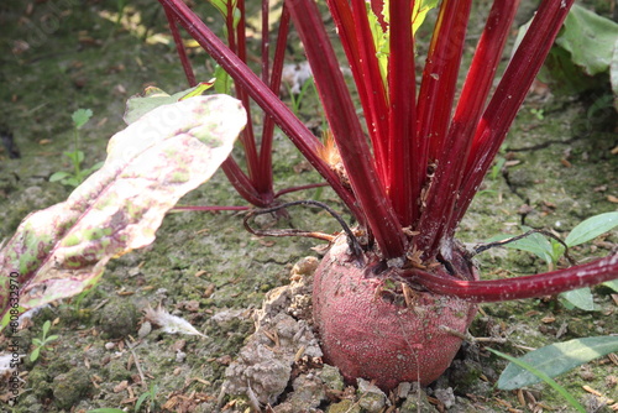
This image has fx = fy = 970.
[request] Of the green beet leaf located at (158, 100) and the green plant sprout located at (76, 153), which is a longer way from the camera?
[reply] The green plant sprout
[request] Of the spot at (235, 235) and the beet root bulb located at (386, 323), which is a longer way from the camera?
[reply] The spot at (235, 235)
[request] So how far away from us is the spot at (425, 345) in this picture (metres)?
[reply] 0.456 m
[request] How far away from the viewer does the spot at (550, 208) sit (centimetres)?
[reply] 61.3 cm
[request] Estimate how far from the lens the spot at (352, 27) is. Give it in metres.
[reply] 0.453 m
